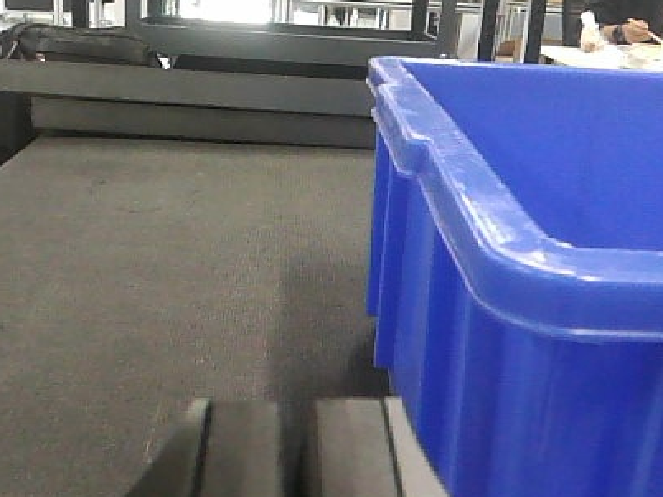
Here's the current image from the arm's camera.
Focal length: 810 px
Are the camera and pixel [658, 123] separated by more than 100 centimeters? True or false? false
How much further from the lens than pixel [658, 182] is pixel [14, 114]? 66.5 centimeters
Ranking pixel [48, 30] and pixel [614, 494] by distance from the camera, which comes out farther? pixel [48, 30]
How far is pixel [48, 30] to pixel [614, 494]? 122.7 centimeters
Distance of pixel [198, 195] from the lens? 78.0 centimeters
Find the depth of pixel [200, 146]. 93.2 centimeters
